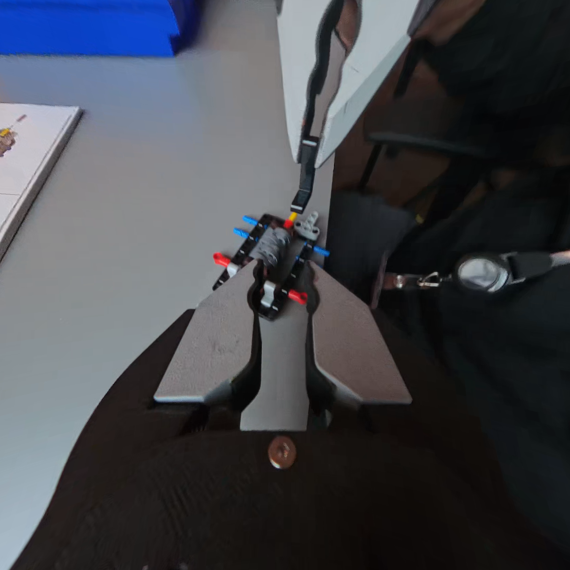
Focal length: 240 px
the point at (193, 77) z-depth: 12.3 inches.
front-most of the point at (227, 134), the point at (39, 377): The point at (39, 377).
camera range to the point at (285, 173): 9.9 inches.
camera depth of the point at (15, 316): 7.5 inches.
depth reading for the point at (55, 426): 6.4 inches.
the point at (464, 281) depth (from camera): 6.8 inches.
